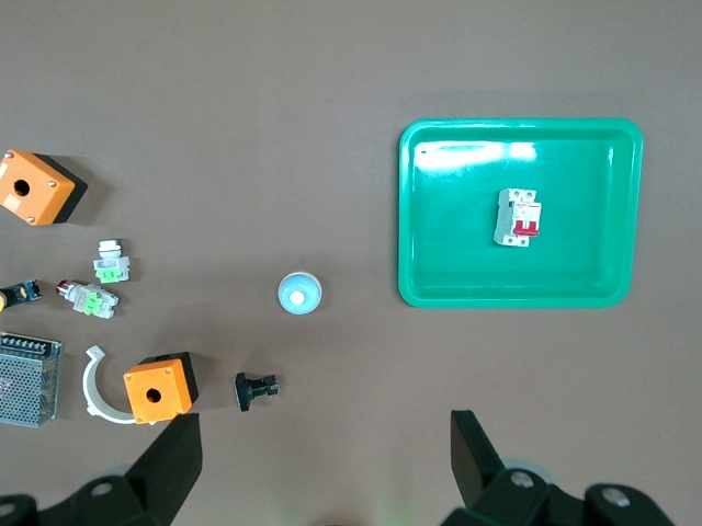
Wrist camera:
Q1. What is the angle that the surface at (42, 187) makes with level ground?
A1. 7 degrees.

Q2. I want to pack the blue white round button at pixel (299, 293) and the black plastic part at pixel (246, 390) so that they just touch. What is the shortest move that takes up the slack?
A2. 11.2 centimetres.

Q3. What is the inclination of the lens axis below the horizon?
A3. 82 degrees.

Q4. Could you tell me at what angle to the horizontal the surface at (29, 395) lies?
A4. 2 degrees.

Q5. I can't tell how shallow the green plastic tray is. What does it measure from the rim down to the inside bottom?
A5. 2.7 centimetres.

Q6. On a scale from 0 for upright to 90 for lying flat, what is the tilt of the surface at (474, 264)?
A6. 90 degrees.

